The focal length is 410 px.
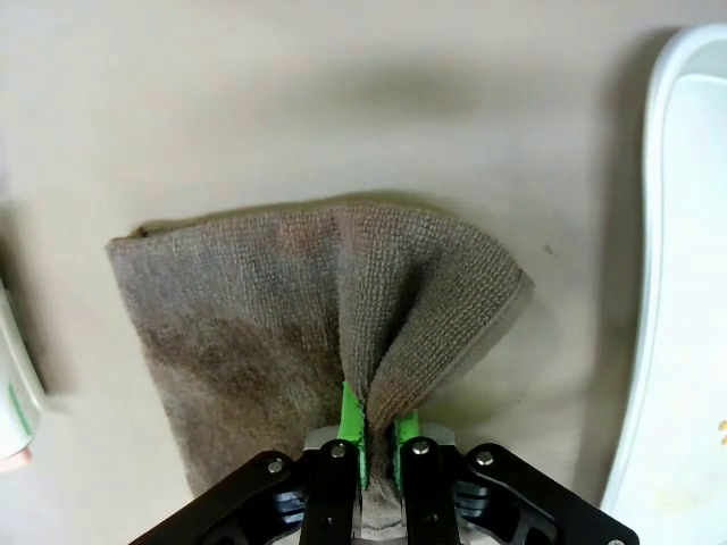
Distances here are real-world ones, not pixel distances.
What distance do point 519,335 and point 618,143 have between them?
0.260ft

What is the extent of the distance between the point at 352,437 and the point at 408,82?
0.110m

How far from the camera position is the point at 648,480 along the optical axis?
16.0 cm

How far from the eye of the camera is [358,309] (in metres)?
0.121

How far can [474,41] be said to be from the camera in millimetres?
116

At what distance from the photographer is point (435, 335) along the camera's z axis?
0.382 feet

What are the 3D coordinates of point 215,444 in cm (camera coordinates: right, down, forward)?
(-6.1, 6.7, 15.4)

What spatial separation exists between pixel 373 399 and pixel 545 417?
0.083 meters

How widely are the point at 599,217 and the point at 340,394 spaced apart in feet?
0.363

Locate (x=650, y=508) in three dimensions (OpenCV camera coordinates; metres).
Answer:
(0.160, 0.127, 0.166)

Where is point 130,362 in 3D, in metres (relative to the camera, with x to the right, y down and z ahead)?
(-0.109, 0.038, 0.170)

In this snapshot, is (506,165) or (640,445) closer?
(506,165)

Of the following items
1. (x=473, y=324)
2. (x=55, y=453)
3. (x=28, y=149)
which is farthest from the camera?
(x=55, y=453)

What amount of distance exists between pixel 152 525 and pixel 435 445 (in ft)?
0.742

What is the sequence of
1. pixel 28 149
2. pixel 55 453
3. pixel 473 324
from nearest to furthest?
pixel 473 324 → pixel 28 149 → pixel 55 453

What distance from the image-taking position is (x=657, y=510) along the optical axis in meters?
0.167

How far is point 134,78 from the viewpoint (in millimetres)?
130

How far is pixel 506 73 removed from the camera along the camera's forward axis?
118mm

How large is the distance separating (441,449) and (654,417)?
0.391 ft

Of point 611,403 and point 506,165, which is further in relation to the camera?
point 611,403

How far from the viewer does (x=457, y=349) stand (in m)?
0.116

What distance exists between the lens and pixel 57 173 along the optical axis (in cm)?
14.4
